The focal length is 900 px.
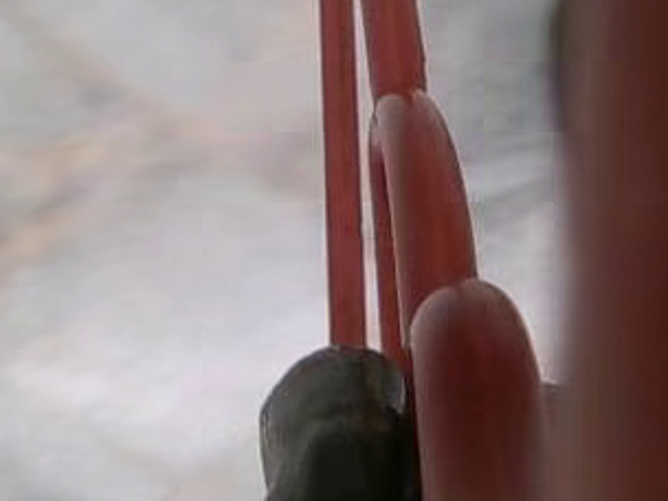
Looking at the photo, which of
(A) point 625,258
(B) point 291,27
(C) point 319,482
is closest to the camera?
(C) point 319,482

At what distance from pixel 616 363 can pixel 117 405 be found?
63.5 cm

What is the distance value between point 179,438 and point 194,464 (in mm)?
25

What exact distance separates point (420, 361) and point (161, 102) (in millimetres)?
567

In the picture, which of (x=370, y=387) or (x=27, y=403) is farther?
(x=27, y=403)

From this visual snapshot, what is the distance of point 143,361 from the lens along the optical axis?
67.9cm

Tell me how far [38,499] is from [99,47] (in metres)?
0.371

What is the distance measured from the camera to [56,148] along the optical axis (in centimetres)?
64.7

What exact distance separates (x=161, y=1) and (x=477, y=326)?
566 mm

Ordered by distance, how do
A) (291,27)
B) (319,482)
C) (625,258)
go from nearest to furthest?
(319,482) → (625,258) → (291,27)

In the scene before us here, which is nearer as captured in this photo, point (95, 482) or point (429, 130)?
point (429, 130)

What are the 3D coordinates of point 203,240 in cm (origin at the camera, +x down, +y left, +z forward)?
(-0.6, 9.4, 64.8)

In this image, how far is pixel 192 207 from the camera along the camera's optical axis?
0.643 meters

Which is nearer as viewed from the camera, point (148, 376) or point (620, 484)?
point (620, 484)

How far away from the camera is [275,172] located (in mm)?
628

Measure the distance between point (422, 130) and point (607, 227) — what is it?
0.091ft

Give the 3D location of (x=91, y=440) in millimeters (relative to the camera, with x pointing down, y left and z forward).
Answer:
(151, 192, 702)

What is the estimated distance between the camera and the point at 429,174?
11.6cm

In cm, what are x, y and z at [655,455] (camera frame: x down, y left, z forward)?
(2.1, -3.2, 8.8)

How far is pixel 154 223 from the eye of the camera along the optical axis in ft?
2.131

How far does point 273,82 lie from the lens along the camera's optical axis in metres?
0.610

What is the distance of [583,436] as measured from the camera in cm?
8.9

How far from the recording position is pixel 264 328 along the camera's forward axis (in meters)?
0.662
